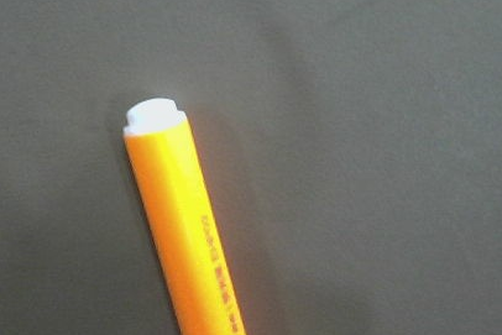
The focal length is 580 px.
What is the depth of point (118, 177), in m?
0.148
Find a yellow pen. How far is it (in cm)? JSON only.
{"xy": [160, 141], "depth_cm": 13.3}
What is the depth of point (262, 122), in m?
0.146
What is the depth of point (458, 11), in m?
0.144
